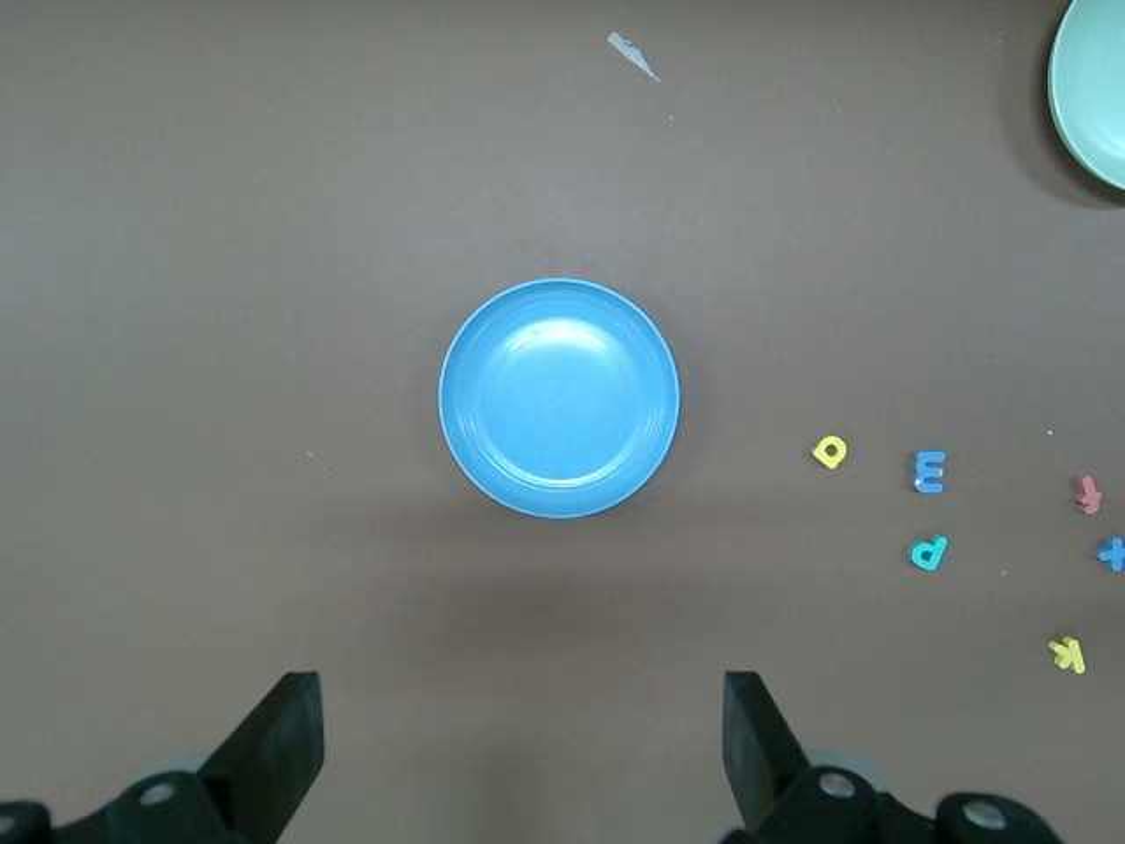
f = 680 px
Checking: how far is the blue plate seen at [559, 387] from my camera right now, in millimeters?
577 millimeters.

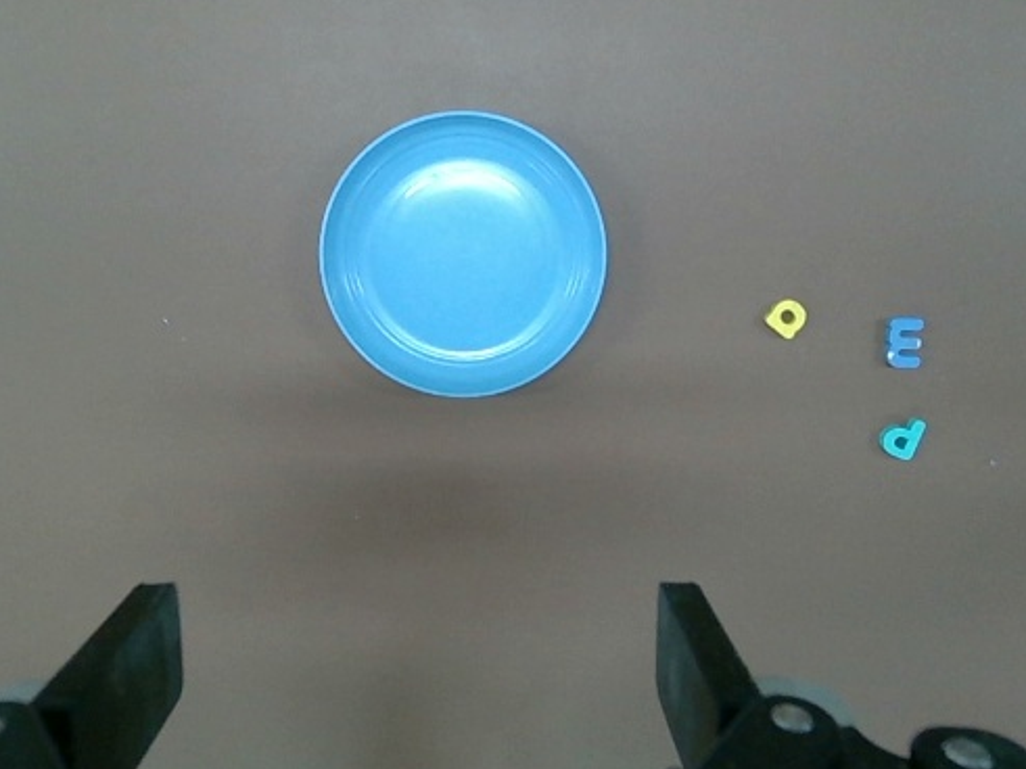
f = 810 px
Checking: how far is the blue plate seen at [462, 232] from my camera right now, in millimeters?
574 millimeters.

